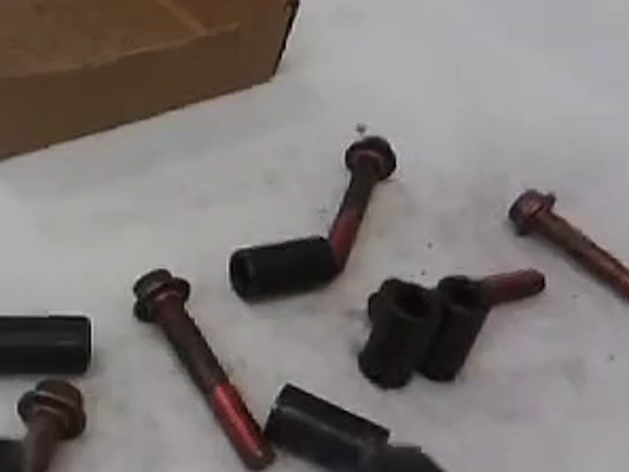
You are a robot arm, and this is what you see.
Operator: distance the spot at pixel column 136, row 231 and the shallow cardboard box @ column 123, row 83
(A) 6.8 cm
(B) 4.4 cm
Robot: (A) 6.8 cm
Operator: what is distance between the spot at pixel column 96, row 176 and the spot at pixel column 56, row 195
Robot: 2.0 cm
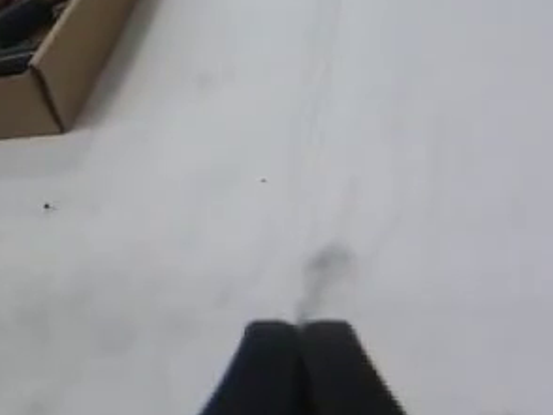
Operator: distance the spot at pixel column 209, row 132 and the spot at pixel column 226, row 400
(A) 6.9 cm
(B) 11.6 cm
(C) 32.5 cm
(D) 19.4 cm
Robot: (C) 32.5 cm
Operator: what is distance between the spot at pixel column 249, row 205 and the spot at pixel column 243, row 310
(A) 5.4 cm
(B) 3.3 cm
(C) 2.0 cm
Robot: (A) 5.4 cm
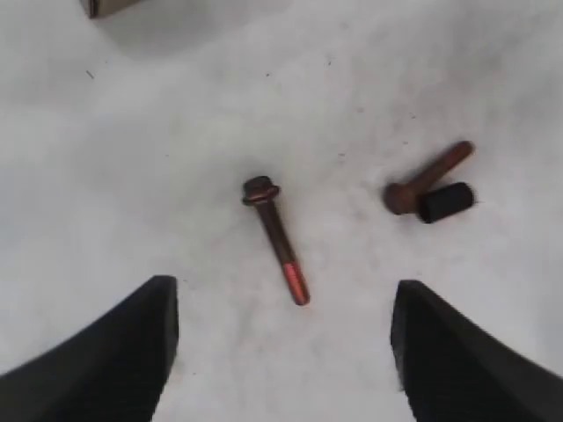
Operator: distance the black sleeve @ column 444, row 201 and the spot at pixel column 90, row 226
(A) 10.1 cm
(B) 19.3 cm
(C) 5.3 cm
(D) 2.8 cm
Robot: (B) 19.3 cm
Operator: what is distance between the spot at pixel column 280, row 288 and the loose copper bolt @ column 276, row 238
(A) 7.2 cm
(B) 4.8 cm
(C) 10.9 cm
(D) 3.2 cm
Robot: (D) 3.2 cm
